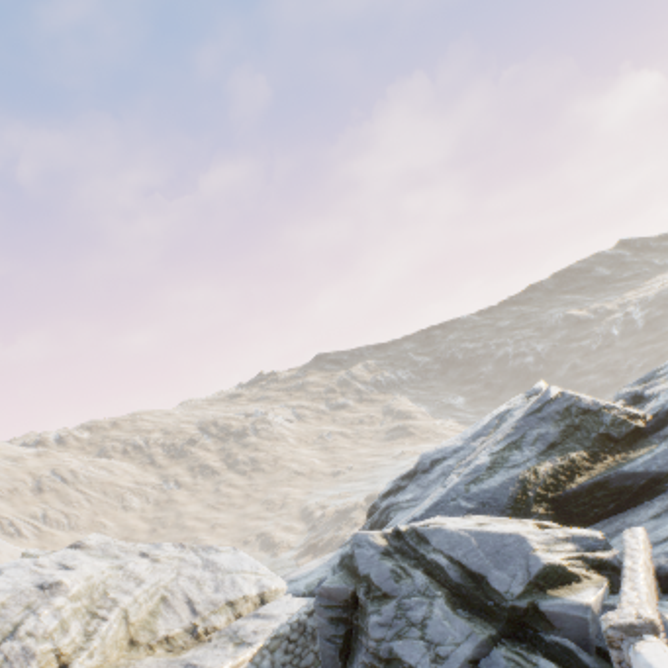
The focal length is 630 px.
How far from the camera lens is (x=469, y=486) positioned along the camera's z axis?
17175 millimetres

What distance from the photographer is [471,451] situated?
67.4 ft

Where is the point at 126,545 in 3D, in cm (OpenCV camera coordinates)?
(-852, 880, 2441)

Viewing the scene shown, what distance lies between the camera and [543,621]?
36.7 feet

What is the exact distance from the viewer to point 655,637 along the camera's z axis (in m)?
8.07

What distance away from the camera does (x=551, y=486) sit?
1732 cm

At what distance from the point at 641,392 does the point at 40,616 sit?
21477mm

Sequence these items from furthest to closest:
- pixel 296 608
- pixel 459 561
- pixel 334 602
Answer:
pixel 296 608, pixel 334 602, pixel 459 561

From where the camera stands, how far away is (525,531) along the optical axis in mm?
12949

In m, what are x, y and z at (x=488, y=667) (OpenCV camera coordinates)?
(2.90, 6.26, 10.79)

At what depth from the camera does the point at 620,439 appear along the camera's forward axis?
63.0 ft

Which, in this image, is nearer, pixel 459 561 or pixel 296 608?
pixel 459 561

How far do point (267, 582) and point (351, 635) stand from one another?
23.6ft

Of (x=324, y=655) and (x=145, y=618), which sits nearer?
(x=324, y=655)

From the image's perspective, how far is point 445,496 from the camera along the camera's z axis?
17191 millimetres

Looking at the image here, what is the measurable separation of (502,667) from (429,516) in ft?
20.1

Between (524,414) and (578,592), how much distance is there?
27.1 ft

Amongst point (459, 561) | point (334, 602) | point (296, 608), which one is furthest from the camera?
point (296, 608)

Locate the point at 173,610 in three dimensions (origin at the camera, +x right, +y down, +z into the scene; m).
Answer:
(-5.31, 9.19, 19.26)

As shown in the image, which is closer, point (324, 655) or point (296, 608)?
point (324, 655)

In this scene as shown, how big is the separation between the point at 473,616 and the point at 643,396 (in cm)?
1400

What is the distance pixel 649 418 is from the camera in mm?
19774

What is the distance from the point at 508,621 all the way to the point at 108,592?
45.3 ft
